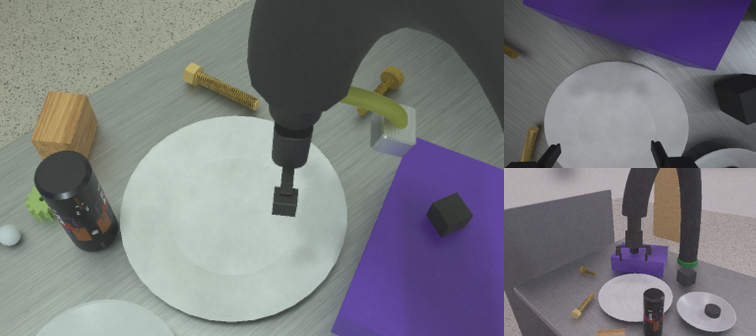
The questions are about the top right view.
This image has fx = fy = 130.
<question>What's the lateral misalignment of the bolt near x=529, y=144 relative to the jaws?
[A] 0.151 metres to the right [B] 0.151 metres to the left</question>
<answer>B</answer>
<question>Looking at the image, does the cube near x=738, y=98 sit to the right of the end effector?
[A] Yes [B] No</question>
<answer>A</answer>
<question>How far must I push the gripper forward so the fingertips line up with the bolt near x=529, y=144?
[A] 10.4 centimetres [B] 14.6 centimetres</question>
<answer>A</answer>
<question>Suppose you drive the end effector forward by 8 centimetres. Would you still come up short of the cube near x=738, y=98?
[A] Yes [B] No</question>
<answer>B</answer>
